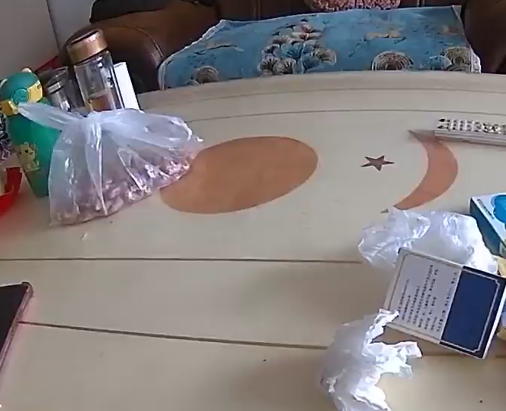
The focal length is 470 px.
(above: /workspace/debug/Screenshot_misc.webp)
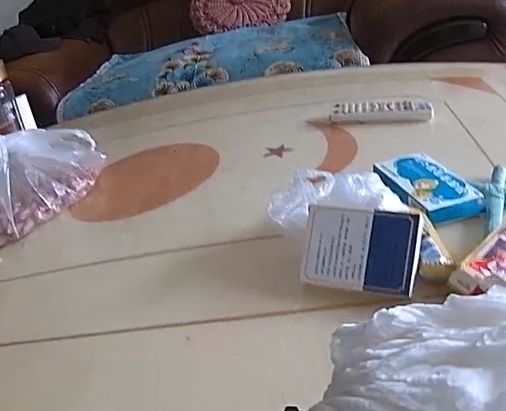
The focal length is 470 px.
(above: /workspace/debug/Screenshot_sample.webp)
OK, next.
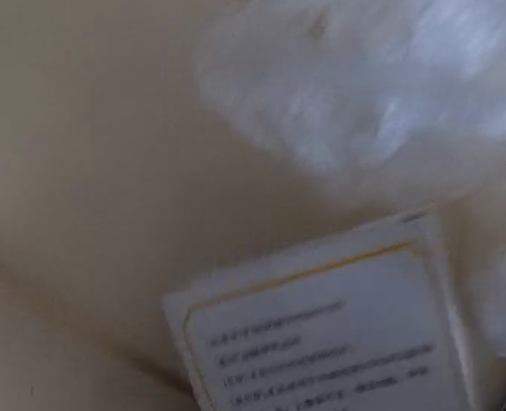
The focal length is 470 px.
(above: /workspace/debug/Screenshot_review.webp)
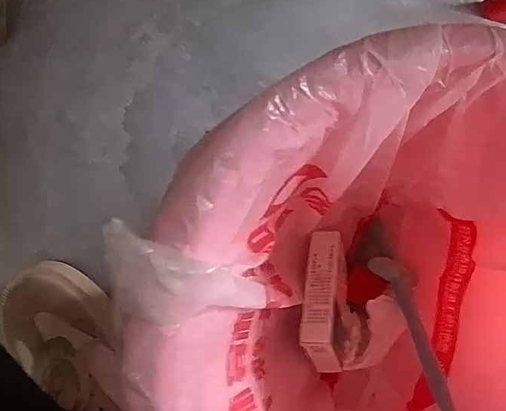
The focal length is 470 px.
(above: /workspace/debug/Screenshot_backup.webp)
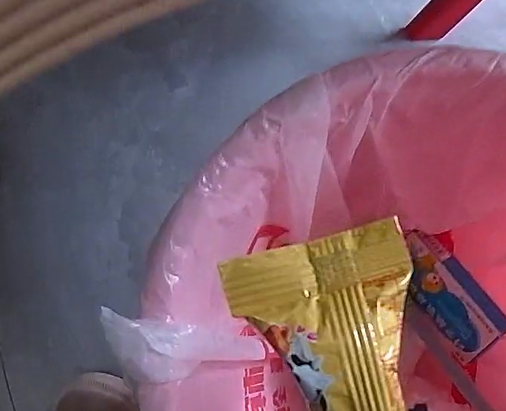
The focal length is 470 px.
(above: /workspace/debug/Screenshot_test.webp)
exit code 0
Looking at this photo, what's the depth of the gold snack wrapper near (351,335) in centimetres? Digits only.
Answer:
8.8
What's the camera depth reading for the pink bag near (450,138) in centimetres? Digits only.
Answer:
21.3
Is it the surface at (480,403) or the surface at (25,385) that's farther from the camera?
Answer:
surface at (25,385)
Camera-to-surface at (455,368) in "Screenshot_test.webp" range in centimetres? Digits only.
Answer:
32.0
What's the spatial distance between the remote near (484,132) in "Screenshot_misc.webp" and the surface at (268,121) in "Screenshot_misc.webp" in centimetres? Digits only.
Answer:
33.1
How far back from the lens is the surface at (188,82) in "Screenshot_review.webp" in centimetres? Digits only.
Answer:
12.3
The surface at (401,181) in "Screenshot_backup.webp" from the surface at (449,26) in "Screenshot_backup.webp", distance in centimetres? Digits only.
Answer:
17.5
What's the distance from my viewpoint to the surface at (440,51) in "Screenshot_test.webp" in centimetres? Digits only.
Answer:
17.0
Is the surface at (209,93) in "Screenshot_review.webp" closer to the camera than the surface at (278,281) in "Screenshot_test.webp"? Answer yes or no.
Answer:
No.
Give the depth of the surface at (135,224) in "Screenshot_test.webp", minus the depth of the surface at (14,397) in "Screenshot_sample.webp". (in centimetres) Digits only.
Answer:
14.6
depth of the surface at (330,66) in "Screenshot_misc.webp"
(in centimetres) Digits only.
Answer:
124.9
